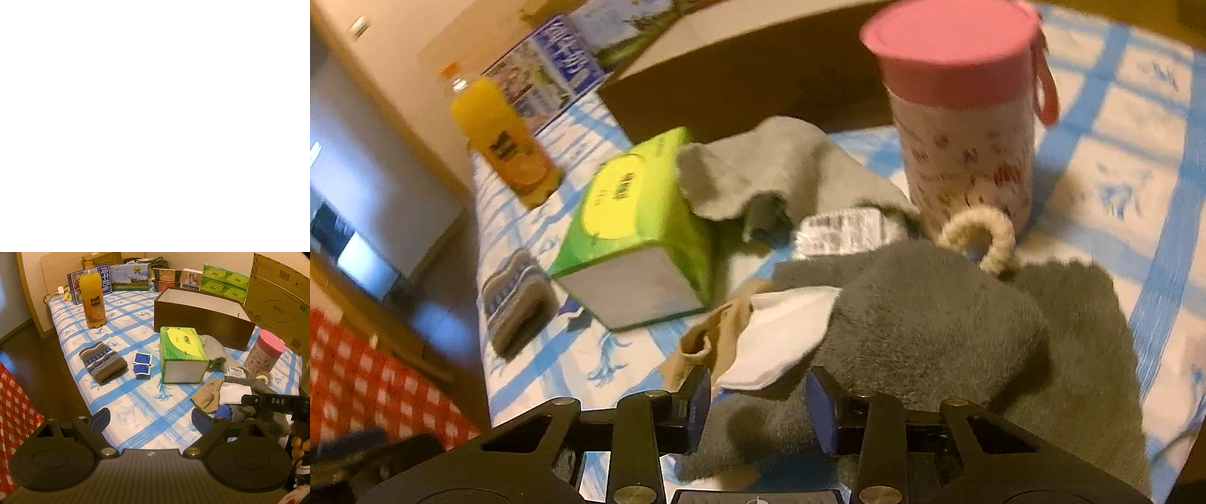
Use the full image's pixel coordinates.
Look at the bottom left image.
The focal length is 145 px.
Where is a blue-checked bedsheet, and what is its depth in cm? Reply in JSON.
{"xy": [124, 391], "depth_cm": 32.9}
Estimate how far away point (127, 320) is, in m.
0.569
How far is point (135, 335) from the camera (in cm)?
48.8
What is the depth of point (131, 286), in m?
0.877
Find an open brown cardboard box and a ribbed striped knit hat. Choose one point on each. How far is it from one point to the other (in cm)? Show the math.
Open brown cardboard box: pixel (203, 318), depth ~ 40.6 cm
Ribbed striped knit hat: pixel (103, 362), depth ~ 36.1 cm
Offset across the image ~ 32.4 cm
Depth offset = 40.6 - 36.1 = 4.5 cm
Total distance = sqrt(offset across the image**2 + depth offset**2) = sqrt(32.4**2 + 4.5**2) = 32.7 cm
